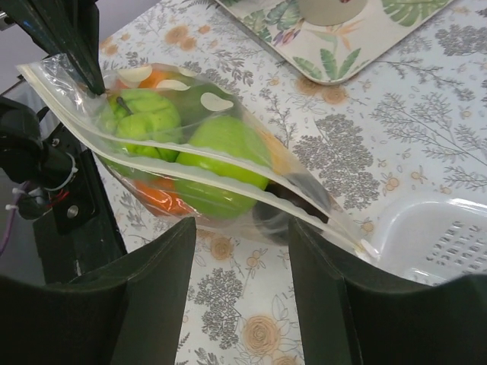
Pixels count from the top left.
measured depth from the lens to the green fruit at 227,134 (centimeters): 21.4
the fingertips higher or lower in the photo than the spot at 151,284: higher
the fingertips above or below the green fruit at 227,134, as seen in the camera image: below
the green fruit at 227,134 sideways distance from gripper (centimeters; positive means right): -1.1
